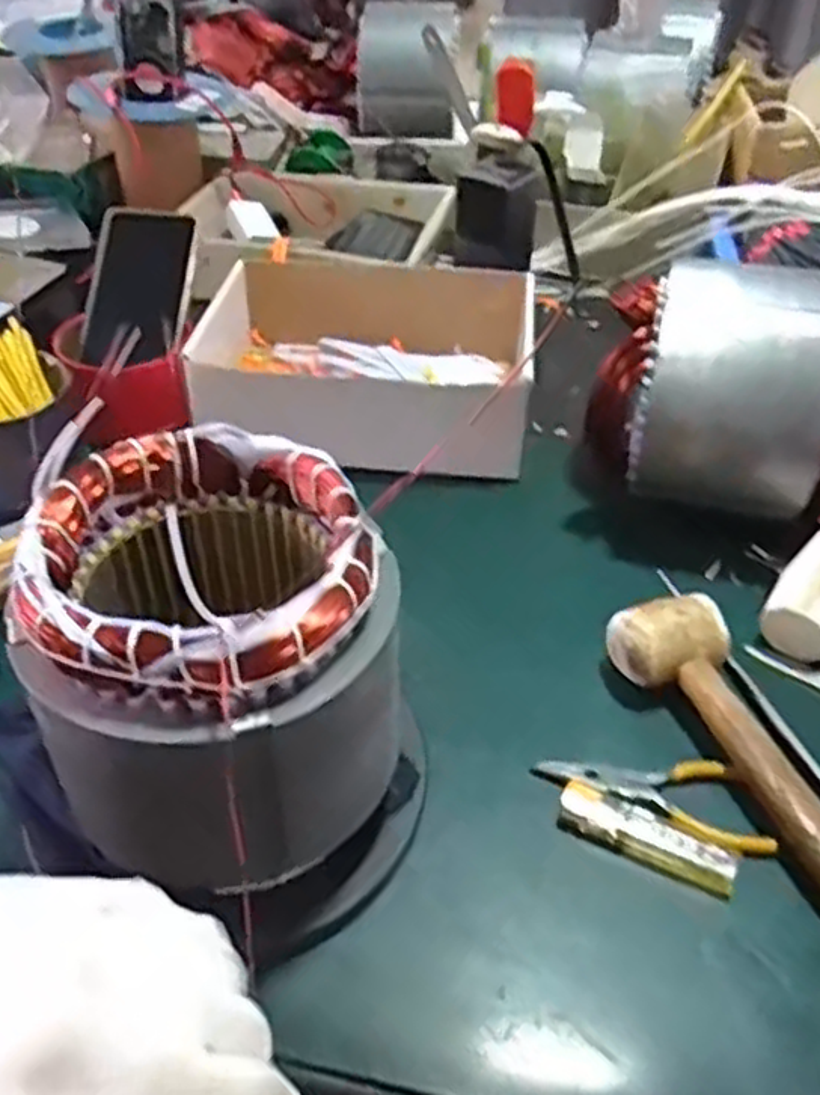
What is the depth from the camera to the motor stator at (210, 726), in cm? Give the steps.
Edges: (250, 432), (250, 965)
Actual size across the line of sight ≈ 23.7 cm
Size in the image = 965 - 432 = 533 px
Focal length ≈ 950 px
Distance = focal length × actual size / size in the image = 950 × 23.7 / 533 = 42.2 cm
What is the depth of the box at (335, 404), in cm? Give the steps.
Edges: (186, 348), (534, 379)
Actual size across the line of sight ≈ 27.1 cm
Size in the image = √((534 - 186)² + (379 - 348)²) = 349 px
Distance = focal length × actual size / size in the image = 950 × 27.1 / 349 = 73.8 cm
